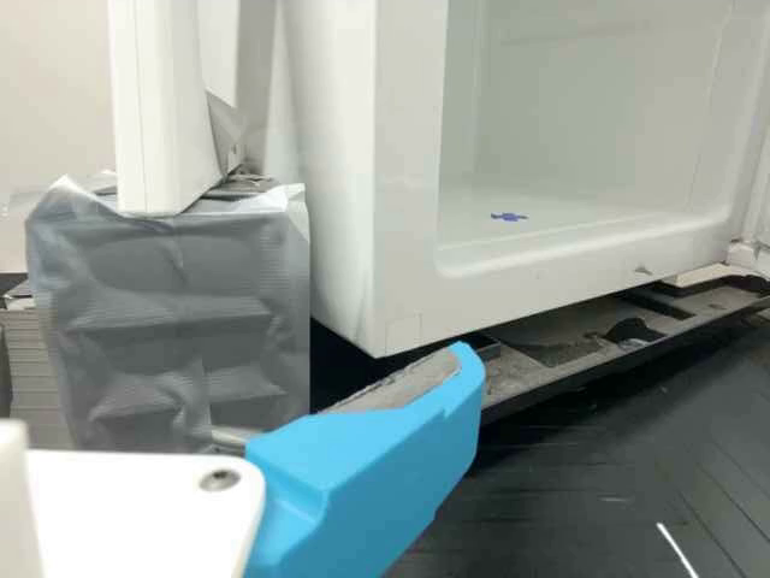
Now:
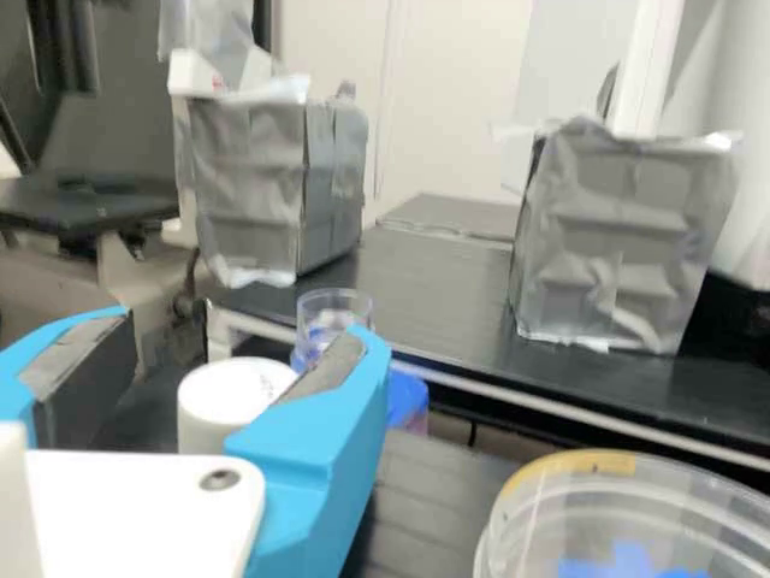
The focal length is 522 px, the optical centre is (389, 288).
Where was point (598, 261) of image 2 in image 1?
[172, 377]
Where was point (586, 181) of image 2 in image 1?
[109, 278]
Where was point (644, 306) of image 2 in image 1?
[250, 414]
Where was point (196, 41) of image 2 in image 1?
out of view
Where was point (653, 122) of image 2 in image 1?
[170, 189]
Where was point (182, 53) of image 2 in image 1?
out of view
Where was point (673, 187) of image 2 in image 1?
[232, 266]
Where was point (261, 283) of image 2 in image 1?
out of view
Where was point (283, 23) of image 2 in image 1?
out of view
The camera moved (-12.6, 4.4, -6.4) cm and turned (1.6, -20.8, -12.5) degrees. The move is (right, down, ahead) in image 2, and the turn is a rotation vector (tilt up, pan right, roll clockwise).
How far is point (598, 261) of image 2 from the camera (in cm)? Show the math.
In image 1: (172, 377)
Lens distortion: small
Corrected for the turn = (172, 377) rotated by (-1.6, 20.8, 12.5) degrees = (357, 359)
Shift in x = 357 - 598 = -241 px
Pixels from centre = 357 - 389 = -32 px
Depth = (focal length × move right - pixels from centre × move ahead) / shift = (522 × (-12.6) - (-32) × (-6.4)) / (-241) = (-6577.2 - 204.8) / (-241) = -6782 / (-241) = 28.1 cm
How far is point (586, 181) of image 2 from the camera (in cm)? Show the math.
In image 1: (109, 278)
Lens distortion: small
Corrected for the turn = (109, 278) rotated by (-1.6, 20.8, 12.5) degrees = (326, 259)
Shift in x = 326 - 586 = -260 px
Pixels from centre = 326 - 389 = -63 px
Depth = (focal length × move right - pixels from centre × move ahead) / shift = (522 × (-12.6) - (-63) × (-6.4)) / (-260) = (-6577.2 - 403.2) / (-260) = -6980.4 / (-260) = 26.8 cm
